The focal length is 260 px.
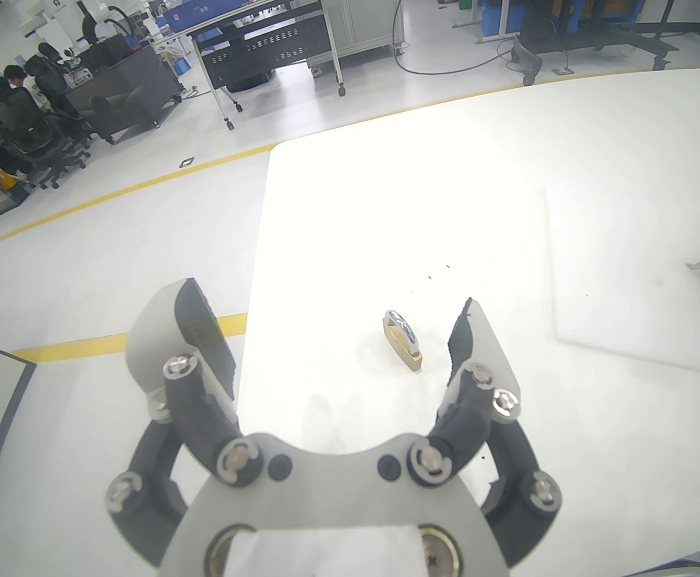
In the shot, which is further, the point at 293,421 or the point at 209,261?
the point at 209,261

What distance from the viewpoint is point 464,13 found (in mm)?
2764

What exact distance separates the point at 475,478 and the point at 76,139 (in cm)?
517.7

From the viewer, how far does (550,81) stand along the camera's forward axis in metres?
1.631

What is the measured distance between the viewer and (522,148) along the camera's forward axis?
345 mm

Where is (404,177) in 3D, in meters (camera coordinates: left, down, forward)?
(-0.091, -0.154, 0.361)

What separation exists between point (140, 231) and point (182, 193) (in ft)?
1.381

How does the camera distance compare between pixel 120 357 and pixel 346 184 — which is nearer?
pixel 346 184

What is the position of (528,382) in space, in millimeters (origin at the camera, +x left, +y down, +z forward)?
(-149, 75, 201)

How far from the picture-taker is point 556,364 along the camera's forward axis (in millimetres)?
203

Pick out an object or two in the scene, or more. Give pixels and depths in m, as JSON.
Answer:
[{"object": "brass padlock", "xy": [401, 339], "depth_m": 0.208}, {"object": "white worktop", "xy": [438, 191], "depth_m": 0.332}]

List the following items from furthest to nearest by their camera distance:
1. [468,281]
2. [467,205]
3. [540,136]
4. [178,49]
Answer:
[178,49], [540,136], [467,205], [468,281]

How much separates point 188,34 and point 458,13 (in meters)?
2.997

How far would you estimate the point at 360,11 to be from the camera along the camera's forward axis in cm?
214.3

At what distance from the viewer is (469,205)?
309mm

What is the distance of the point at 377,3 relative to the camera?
2100 mm

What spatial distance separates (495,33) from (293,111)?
196.1cm

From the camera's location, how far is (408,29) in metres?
2.778
